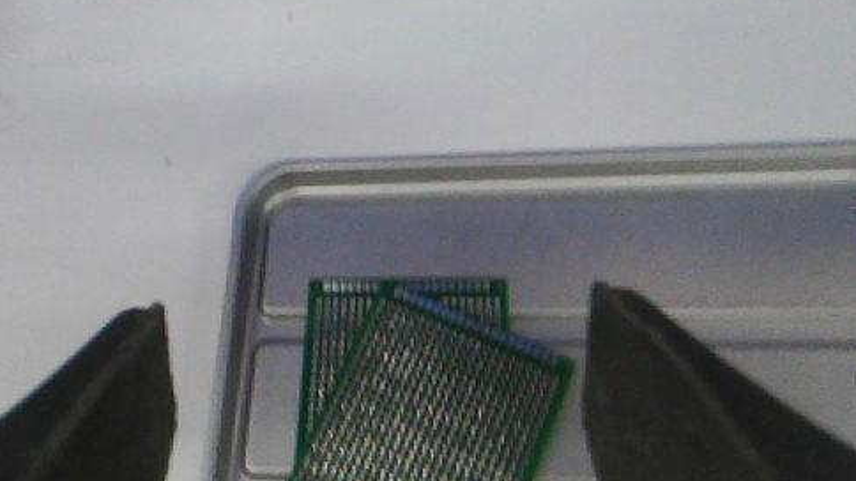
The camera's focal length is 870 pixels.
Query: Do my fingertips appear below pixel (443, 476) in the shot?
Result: No.
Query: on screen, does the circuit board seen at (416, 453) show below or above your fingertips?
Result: The circuit board seen at (416, 453) appears below the fingertips in the photo.
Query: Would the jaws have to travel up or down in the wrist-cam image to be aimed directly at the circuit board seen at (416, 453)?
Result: Move the hand down.
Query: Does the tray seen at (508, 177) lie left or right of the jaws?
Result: From what I can see, right.
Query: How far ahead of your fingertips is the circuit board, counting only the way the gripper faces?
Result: The circuit board: 9.4 cm.
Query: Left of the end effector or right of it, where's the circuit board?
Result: right
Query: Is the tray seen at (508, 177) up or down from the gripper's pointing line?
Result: It's down in the gripper's frame.
